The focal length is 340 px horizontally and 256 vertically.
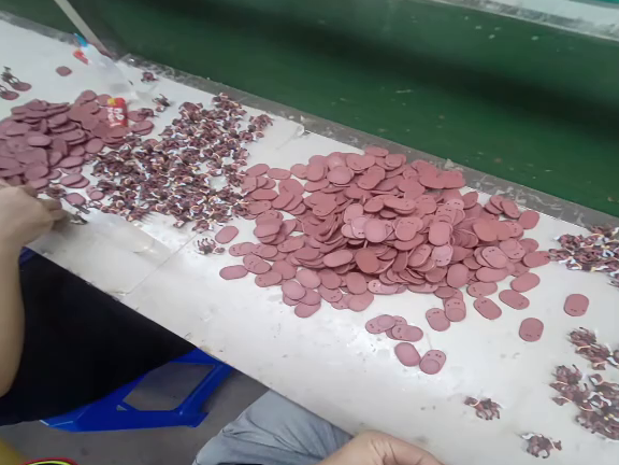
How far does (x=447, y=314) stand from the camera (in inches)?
13.37

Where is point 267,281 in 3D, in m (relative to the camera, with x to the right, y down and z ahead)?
(-0.050, 0.079, 0.407)

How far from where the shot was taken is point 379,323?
13.53 inches

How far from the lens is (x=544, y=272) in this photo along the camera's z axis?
35.1 centimetres

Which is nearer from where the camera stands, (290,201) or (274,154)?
(290,201)

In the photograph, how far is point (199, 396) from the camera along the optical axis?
0.877 metres

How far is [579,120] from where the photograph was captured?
49.3 cm

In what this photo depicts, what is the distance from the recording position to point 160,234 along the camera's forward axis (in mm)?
484

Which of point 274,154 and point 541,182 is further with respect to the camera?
point 274,154

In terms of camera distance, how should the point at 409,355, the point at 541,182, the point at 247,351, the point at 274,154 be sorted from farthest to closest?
1. the point at 274,154
2. the point at 541,182
3. the point at 247,351
4. the point at 409,355

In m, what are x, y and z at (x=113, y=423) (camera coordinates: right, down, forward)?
(-0.447, 0.566, 0.695)

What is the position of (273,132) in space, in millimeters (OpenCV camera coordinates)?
(-48, -182, 564)

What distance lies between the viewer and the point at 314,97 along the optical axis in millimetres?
609

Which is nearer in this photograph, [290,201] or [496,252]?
[496,252]

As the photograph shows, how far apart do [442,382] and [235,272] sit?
29.3 centimetres

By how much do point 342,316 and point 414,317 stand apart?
8.1 centimetres

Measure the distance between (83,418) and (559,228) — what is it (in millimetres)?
925

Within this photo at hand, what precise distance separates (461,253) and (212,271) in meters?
0.298

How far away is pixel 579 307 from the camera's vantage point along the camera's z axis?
321mm

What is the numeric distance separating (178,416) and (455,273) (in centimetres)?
96.2

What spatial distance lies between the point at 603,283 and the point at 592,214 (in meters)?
0.118

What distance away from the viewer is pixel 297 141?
1.786 ft

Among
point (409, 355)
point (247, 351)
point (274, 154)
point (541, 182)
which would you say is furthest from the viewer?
point (274, 154)
